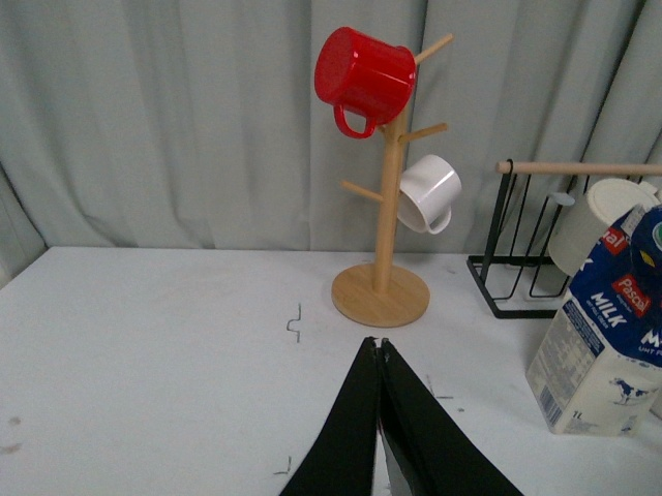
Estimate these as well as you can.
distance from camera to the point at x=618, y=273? about 33.9 cm
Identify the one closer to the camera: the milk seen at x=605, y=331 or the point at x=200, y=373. the milk seen at x=605, y=331
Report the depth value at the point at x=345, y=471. about 6.1 cm
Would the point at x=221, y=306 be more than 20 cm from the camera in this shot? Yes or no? yes
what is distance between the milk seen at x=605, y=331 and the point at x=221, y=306 about 40.7 cm
